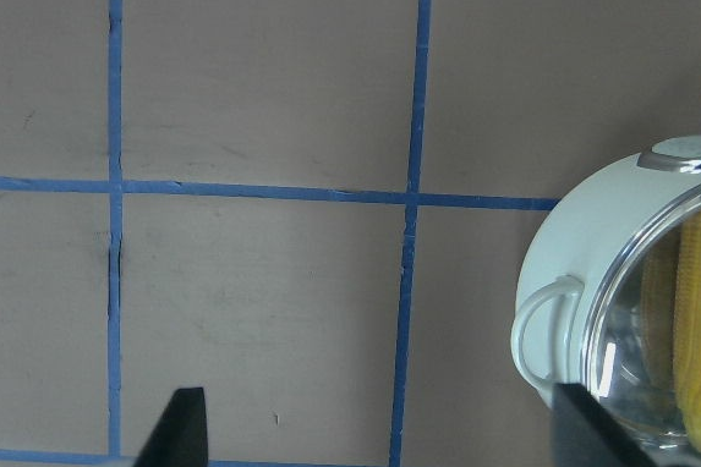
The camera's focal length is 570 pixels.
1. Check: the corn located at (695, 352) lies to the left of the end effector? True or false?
False
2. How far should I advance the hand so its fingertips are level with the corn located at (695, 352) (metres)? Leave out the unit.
0.23
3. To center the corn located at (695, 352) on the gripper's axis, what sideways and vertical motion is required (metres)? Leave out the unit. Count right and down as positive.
[0.25, 0.08]
